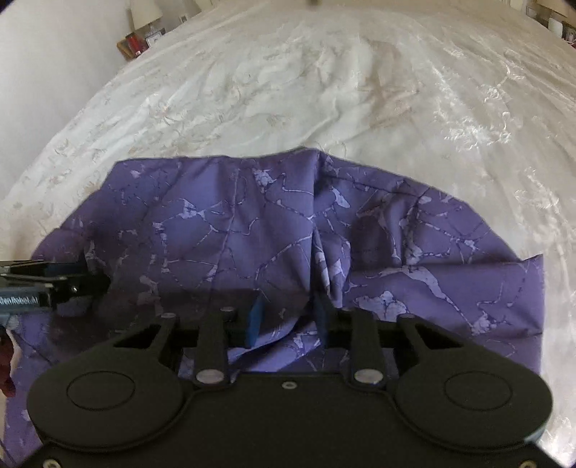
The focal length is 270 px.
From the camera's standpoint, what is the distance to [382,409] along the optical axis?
45mm

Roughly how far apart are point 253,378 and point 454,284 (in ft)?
0.400

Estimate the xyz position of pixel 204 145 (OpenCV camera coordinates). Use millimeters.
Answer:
(-95, -105, 266)

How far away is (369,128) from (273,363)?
0.212 metres

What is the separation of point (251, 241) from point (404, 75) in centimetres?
29.1

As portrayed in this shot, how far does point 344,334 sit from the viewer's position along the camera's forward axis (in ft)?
0.281

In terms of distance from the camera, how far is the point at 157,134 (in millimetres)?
311

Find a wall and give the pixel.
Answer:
[43, 90]

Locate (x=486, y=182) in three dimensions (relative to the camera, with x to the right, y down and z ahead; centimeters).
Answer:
(15.4, -4.7, 16.8)

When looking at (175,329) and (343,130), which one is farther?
(343,130)

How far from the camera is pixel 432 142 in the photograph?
20.0 centimetres

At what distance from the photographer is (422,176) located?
7.29 inches

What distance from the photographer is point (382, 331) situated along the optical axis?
0.084 metres

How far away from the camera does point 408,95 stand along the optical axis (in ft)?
0.795

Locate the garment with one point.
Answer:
(270, 216)

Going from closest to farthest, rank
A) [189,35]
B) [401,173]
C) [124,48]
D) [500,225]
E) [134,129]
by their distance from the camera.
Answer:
[500,225] < [401,173] < [134,129] < [189,35] < [124,48]

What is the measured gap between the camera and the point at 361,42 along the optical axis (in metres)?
0.353

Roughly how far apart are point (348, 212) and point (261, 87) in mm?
255

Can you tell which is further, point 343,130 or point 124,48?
point 124,48
